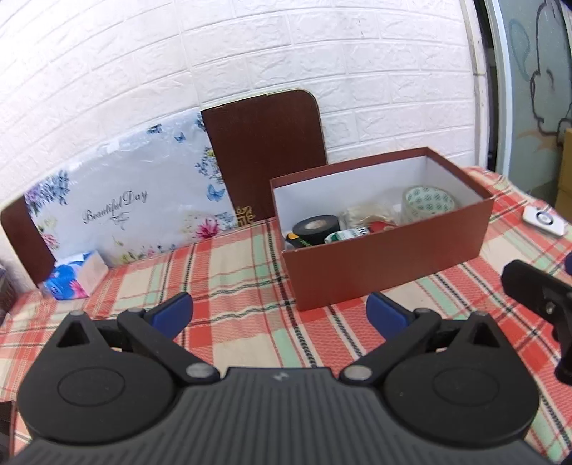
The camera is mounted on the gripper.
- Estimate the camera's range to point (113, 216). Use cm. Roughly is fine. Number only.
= 49
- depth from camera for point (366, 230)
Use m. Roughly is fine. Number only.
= 0.36
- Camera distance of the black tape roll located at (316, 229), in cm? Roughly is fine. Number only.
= 40
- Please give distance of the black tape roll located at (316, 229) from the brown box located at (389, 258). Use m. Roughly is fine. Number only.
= 0.14
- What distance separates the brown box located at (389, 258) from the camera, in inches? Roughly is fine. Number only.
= 11
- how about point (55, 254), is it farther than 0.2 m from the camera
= yep
